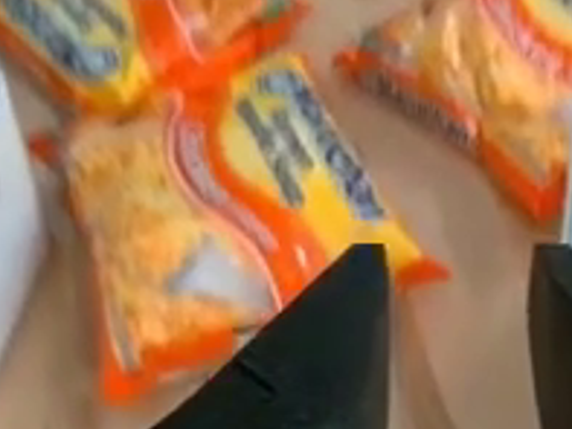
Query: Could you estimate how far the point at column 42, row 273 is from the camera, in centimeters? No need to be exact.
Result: I'd estimate 38 cm.
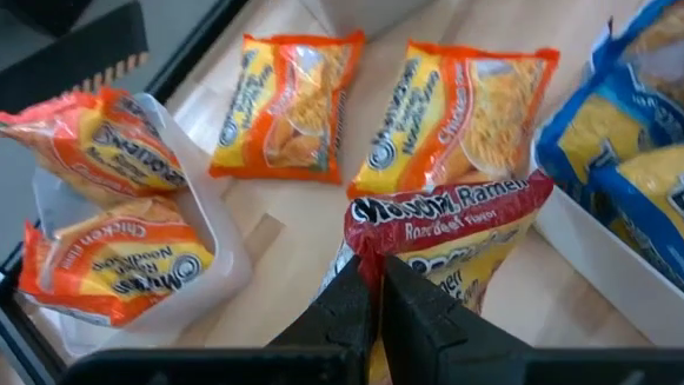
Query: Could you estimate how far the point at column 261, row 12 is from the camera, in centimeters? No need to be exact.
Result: I'd estimate 43 cm.
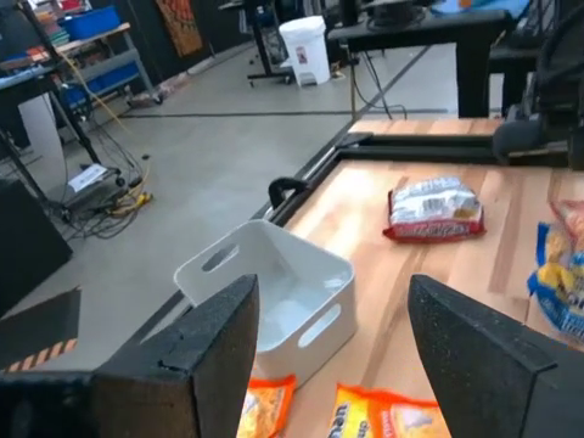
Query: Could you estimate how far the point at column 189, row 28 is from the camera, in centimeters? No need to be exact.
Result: I'd estimate 571 cm.
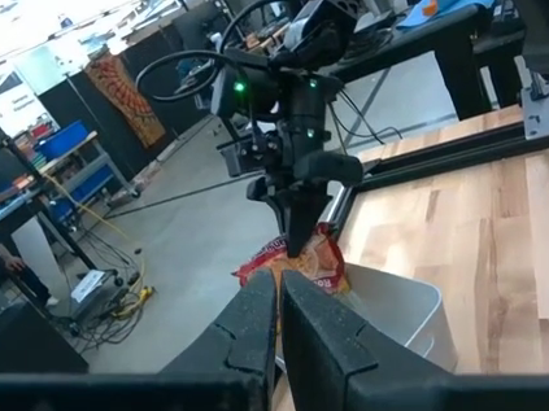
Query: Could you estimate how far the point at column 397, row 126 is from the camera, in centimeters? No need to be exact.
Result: I'd estimate 337 cm.
